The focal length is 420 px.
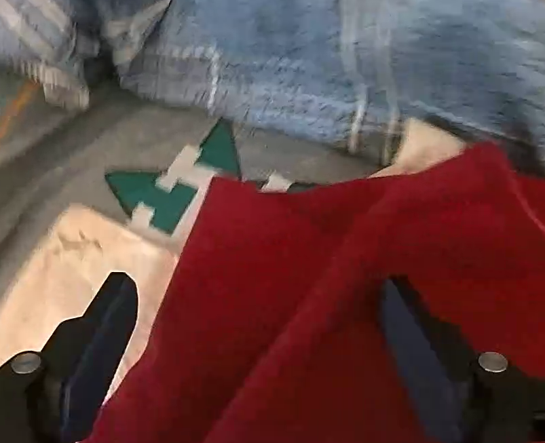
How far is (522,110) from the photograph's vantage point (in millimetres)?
109

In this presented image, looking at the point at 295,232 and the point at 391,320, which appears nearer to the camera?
the point at 391,320

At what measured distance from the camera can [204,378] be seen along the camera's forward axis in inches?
4.37

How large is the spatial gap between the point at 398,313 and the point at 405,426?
3.1 cm

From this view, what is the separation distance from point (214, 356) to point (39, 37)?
14.4 cm

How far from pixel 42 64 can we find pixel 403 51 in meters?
0.148

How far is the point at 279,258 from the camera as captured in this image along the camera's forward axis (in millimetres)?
125

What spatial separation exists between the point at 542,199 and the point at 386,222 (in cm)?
5.5

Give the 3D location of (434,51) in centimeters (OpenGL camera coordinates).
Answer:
(5.0, 5.0, -11.2)

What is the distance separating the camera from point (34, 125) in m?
0.172

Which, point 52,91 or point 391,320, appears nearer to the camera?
point 391,320

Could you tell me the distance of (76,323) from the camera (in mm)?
87

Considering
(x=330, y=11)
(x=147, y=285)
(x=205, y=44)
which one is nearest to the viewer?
(x=330, y=11)

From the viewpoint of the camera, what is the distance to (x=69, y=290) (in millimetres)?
156

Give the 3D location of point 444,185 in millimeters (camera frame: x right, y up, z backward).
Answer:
(53, 10, -121)

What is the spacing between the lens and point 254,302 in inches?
4.71

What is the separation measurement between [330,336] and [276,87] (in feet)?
0.371

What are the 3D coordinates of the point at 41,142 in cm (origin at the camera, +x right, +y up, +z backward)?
(-11.2, 3.5, -17.6)

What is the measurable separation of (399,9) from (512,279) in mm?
89

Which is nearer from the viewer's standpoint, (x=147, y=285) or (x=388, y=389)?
(x=388, y=389)

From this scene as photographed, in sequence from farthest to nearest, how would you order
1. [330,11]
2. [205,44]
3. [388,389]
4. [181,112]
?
[181,112]
[205,44]
[330,11]
[388,389]

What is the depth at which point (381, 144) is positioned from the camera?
0.547 feet

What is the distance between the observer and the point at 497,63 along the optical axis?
0.335ft
